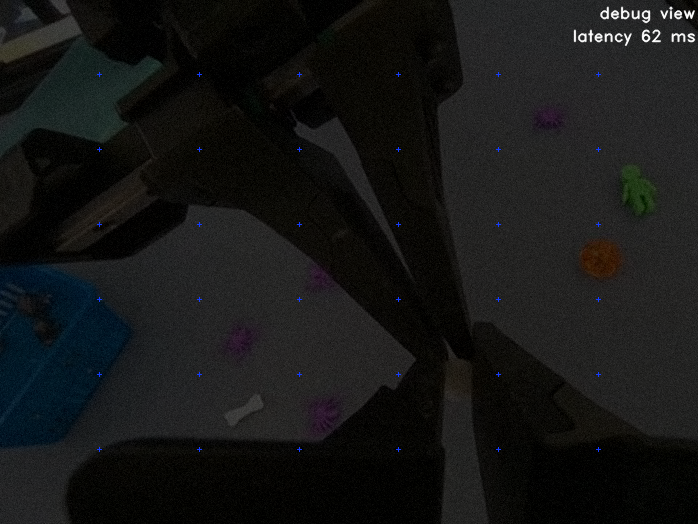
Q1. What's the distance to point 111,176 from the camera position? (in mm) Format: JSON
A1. {"value_mm": 134}

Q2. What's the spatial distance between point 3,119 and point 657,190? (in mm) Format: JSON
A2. {"value_mm": 687}

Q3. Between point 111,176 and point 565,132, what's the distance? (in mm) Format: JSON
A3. {"value_mm": 310}

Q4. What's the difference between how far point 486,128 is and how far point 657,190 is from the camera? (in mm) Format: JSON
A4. {"value_mm": 70}

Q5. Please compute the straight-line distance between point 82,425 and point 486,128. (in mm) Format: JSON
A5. {"value_mm": 364}

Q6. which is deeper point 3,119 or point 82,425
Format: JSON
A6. {"value": "point 3,119"}

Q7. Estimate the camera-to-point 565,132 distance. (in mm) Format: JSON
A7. {"value_mm": 336}

